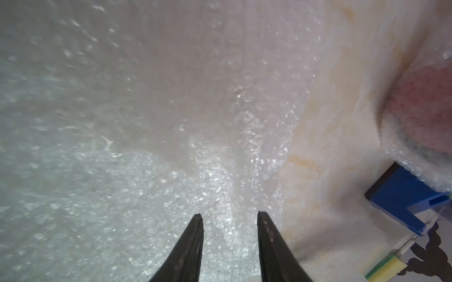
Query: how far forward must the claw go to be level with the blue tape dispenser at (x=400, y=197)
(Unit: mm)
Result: Roughly 107 millimetres.
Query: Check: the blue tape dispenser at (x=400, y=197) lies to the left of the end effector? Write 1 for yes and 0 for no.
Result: 0
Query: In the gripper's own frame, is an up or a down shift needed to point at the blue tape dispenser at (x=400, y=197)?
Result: Down.
